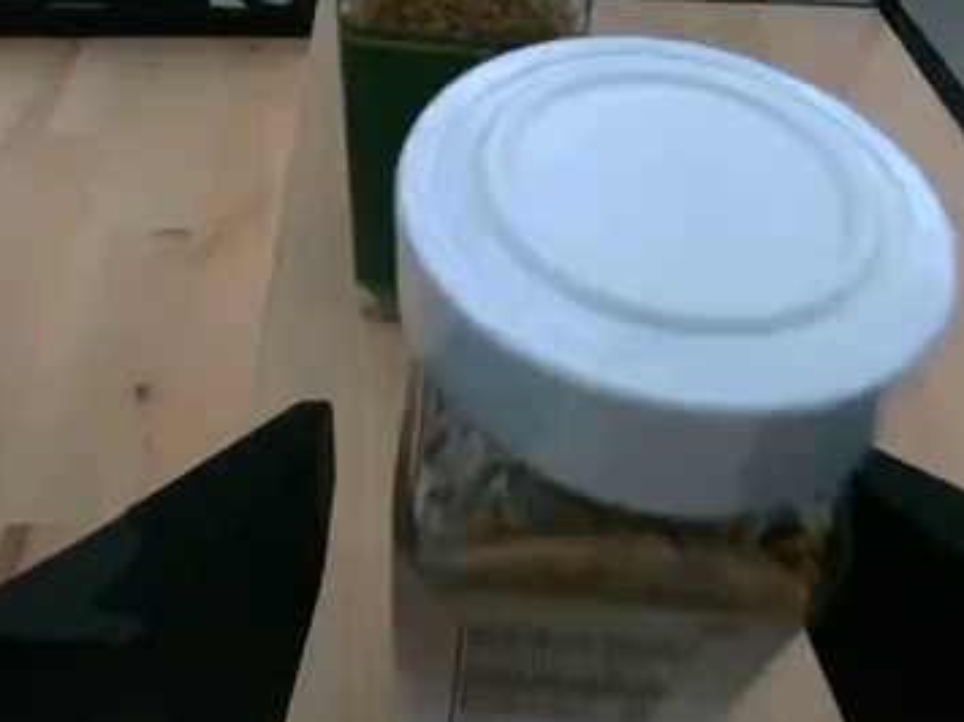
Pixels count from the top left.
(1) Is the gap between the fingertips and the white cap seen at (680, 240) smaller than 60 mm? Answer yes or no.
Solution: yes
